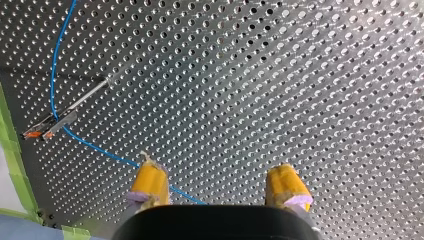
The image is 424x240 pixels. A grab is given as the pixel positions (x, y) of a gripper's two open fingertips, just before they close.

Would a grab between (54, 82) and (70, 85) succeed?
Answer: Yes

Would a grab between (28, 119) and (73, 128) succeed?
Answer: Yes

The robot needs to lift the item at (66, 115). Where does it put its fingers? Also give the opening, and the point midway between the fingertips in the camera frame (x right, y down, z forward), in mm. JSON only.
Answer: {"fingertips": [[26, 113], [74, 129]], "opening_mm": 62, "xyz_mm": [-195, -8, 363]}

